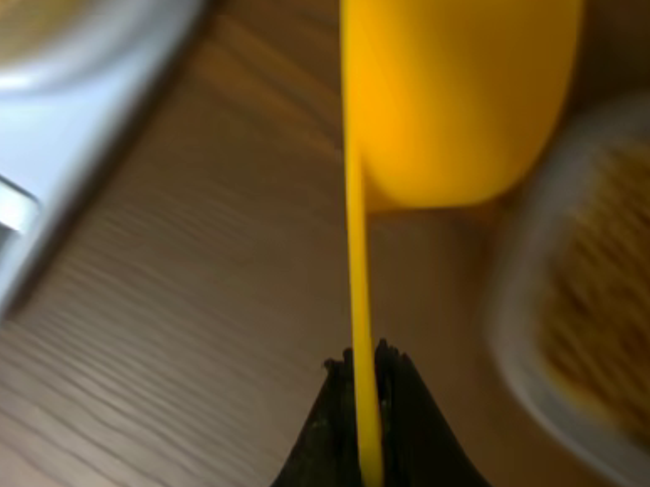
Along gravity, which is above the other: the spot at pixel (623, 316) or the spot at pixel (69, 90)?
the spot at pixel (623, 316)
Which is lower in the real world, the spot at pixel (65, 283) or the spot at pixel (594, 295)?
the spot at pixel (65, 283)
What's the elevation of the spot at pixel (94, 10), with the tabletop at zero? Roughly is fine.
approximately 0.04 m
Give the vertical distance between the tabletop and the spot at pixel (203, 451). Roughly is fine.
approximately 0.00 m
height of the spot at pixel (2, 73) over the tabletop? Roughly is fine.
approximately 0.04 m
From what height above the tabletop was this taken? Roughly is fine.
approximately 0.24 m
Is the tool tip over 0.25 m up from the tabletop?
nope
